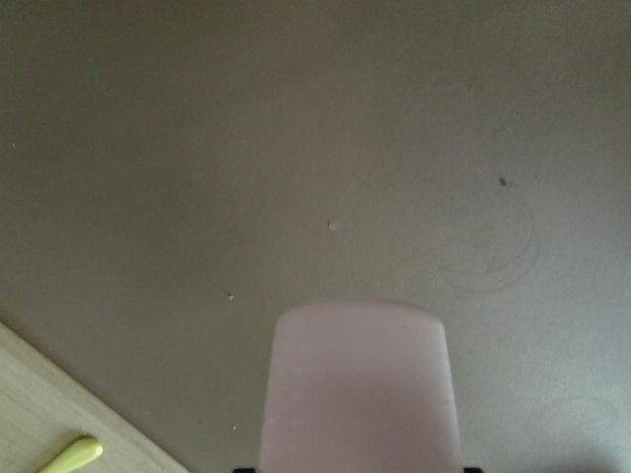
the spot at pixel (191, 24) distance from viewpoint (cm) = 20.0
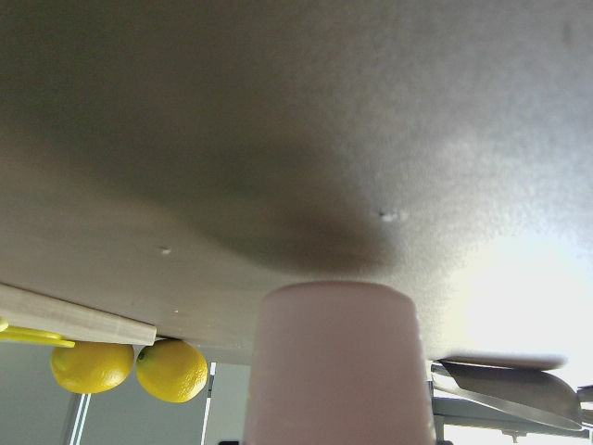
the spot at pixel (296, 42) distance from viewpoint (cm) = 5.8
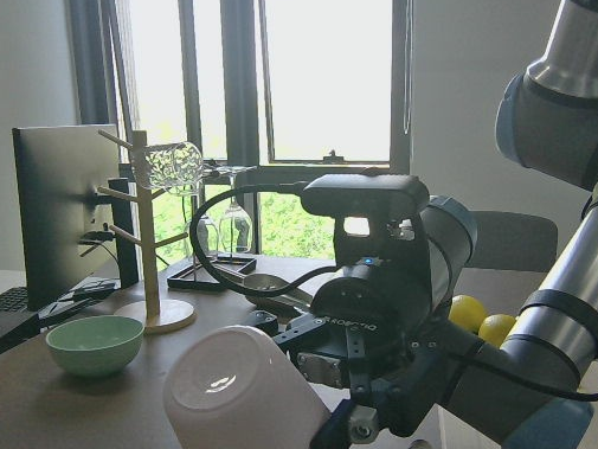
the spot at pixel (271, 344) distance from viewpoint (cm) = 25.5
